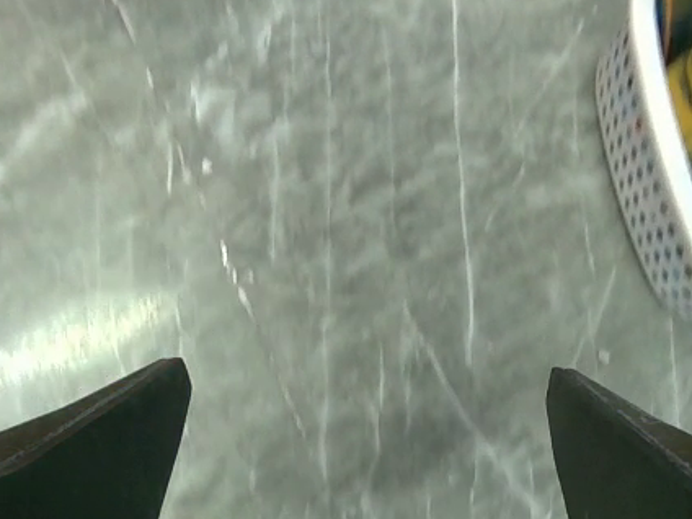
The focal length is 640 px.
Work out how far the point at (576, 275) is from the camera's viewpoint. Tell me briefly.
The camera sees the point at (576, 275) at a depth of 14.3 inches.
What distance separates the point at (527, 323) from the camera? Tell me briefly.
Measured from the camera, the point at (527, 323) is 13.9 inches away.
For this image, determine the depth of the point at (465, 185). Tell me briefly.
The depth of the point at (465, 185) is 14.3 inches.
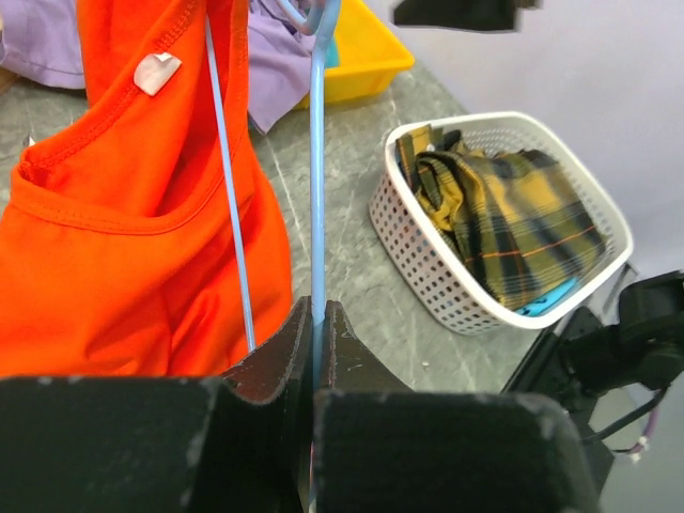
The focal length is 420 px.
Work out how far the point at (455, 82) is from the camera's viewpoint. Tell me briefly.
The camera sees the point at (455, 82) at a depth of 28.3 inches.
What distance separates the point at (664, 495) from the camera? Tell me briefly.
Measured from the camera, the point at (664, 495) is 17.5 inches away.
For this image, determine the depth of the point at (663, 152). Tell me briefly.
The depth of the point at (663, 152) is 22.6 inches.
